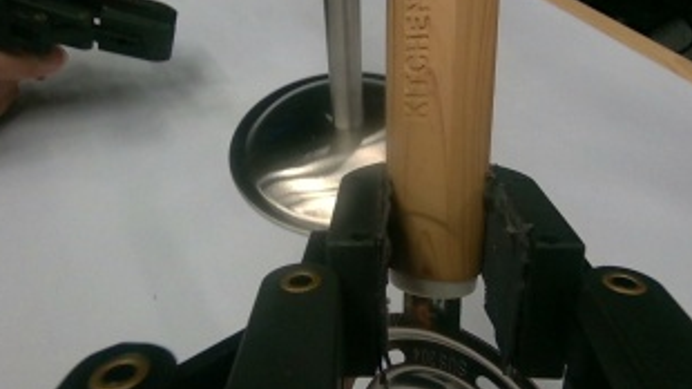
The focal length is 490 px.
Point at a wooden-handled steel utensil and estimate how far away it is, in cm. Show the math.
Pixel: (443, 74)
Edges: (387, 105), (492, 109)
Size in the image = sqrt((492 - 387)^2 + (109 - 105)^2) = 105 px
Real size: about 2.1 cm
Distance from the camera = focal length * real size / size in the image = 490 * 2.1 / 105 = 9.8 cm
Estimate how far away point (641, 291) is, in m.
0.069
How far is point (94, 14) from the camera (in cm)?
28.8
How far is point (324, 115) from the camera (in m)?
0.311
